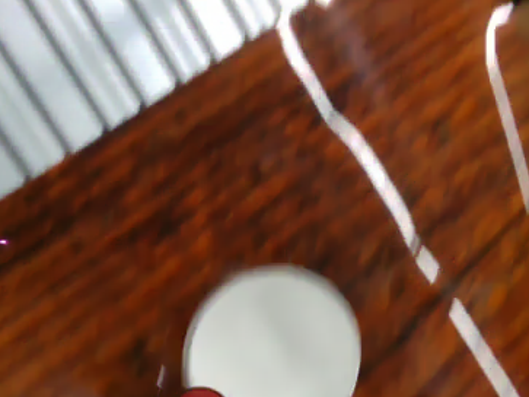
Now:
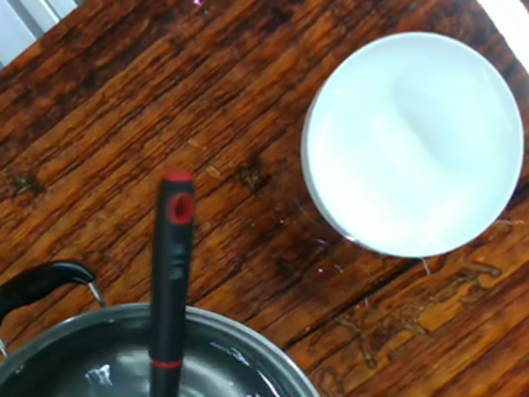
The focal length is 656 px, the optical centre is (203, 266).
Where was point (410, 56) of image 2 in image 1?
[275, 285]
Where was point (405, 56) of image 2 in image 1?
[272, 285]
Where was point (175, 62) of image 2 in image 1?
[74, 261]
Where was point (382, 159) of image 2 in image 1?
[246, 357]
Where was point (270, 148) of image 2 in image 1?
[151, 342]
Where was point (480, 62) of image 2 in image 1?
[329, 300]
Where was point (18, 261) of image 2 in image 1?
out of view
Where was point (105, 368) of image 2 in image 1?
out of view
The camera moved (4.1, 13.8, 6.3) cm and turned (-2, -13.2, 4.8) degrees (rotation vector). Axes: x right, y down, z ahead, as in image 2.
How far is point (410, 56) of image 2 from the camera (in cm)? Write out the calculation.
Same point in image 1: (275, 285)
Lens distortion: small
With the camera's turn undone = (275, 285) rotated by (2, 13.2, -4.8) degrees = (435, 249)
Disparity in y = 249 − 56 = 193 px
Pixels from centre = 249 − 266 = -17 px
Depth = (focal length × move down − pixels from centre × move ahead) / disparity = (656 × 13.8 − (-17) × 6.3) / 193 = (9052.8 − (-107.1)) / 193 = 9159.9 / 193 = 47.5 cm
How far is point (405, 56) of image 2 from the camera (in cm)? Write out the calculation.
Same point in image 1: (272, 285)
Lens distortion: small
With the camera's turn undone = (272, 285) rotated by (2, 13.2, -4.8) degrees = (432, 250)
Disparity in y = 250 − 56 = 194 px
Pixels from centre = 250 − 266 = -16 px
Depth = (focal length × move down − pixels from centre × move ahead) / disparity = (656 × 13.8 − (-16) × 6.3) / 194 = (9052.8 − (-100.8)) / 194 = 9153.6 / 194 = 47.2 cm
